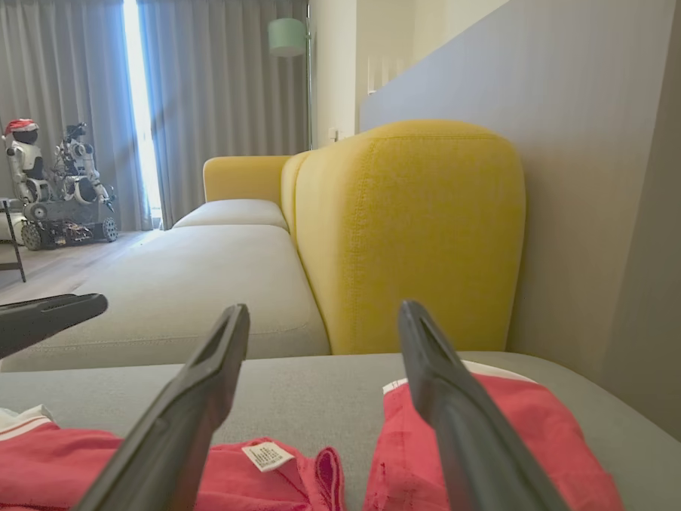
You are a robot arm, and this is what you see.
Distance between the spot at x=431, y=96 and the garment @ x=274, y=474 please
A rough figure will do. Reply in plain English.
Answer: ~102 cm
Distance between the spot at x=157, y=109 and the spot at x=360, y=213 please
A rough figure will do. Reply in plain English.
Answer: ~354 cm
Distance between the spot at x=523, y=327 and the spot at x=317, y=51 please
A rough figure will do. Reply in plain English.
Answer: ~296 cm
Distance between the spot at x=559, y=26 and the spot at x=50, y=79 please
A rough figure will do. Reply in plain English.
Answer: ~411 cm
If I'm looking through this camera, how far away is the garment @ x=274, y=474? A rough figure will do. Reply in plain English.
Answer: 24 cm or so.
